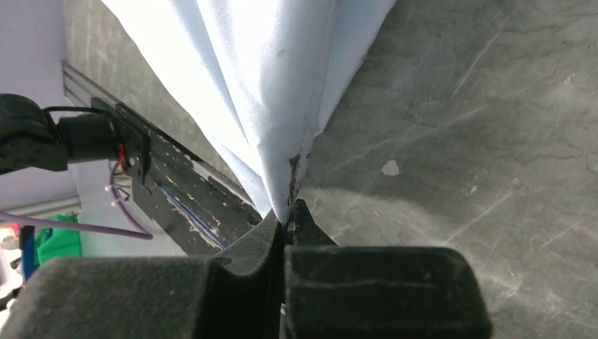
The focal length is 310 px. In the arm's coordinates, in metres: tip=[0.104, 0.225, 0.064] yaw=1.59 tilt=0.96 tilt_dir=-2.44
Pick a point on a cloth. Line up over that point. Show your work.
Cloth: pixel (254, 61)
Spot straight below the gripper: (357, 185)
Offset right in the image ≈ -0.015 m
Offset up in the image ≈ 0.068 m
Image right, in the arm's axes = (cos(yaw), sin(yaw)) = (cos(1.59), sin(1.59)) = (-0.019, 1.000)
Image up, in the arm's axes = (-sin(yaw), cos(yaw)) = (-1.000, -0.019)
Move = offset right × image right + offset up × image up = -0.015 × (-0.019, 1.000) + 0.068 × (-1.000, -0.019) = (-0.068, -0.016) m
Target = tip + move = (0.104, 0.225) + (-0.068, -0.016) = (0.036, 0.209) m
Distance to move = √((-0.068)² + (-0.016)²) = 0.070 m
Already lined up (within 0.02 m)? 0.070 ≥ 0.02, so no
